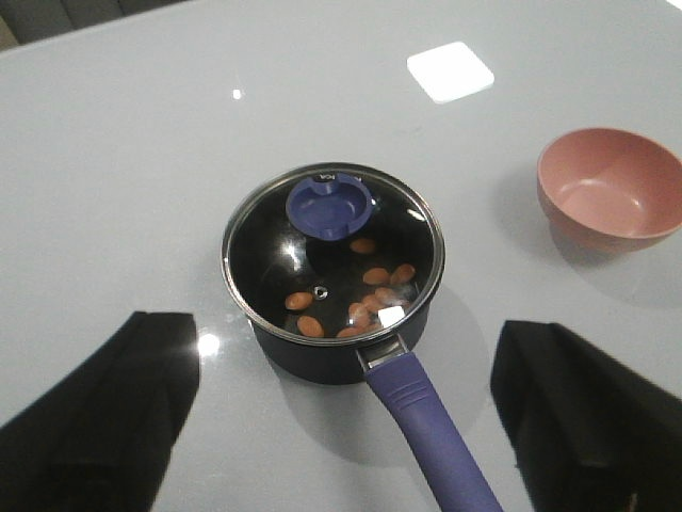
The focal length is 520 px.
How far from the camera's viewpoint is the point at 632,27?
2.300 feet

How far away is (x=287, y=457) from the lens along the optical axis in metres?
0.395

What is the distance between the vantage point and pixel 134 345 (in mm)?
96

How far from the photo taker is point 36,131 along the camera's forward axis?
24.49 inches

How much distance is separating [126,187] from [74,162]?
7.8 cm

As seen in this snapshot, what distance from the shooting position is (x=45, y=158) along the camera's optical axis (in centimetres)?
59.5

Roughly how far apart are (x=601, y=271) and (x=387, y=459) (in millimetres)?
257

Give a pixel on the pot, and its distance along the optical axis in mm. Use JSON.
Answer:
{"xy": [320, 357], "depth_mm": 370}

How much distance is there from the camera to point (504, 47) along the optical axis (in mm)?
685

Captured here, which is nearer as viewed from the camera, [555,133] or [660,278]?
[660,278]

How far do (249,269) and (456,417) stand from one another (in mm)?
197

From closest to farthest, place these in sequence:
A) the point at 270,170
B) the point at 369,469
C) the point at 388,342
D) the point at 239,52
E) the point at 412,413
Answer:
the point at 412,413 → the point at 388,342 → the point at 369,469 → the point at 270,170 → the point at 239,52

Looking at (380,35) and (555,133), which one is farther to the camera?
(380,35)

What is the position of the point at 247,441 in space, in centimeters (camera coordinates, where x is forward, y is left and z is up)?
(40.3, 7.2, -16.0)

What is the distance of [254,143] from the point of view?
59.8 cm

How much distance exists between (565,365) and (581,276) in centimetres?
42.2

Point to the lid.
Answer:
(309, 262)

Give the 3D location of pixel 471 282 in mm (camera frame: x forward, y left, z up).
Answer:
(476, -118, -45)

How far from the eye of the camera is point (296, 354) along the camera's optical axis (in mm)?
379
